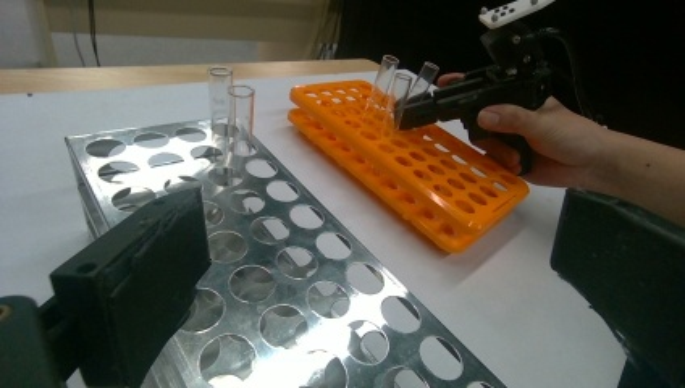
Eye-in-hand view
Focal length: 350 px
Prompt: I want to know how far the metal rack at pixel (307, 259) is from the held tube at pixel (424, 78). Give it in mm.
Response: 234

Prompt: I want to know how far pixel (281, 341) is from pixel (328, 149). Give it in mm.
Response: 249

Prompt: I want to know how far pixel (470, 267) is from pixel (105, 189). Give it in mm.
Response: 270

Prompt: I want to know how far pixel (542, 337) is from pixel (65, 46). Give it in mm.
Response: 1668

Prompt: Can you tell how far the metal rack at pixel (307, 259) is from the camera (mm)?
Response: 166

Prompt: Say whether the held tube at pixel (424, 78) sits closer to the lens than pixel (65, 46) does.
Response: Yes.

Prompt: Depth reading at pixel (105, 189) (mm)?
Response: 168

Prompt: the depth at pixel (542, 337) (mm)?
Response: 261

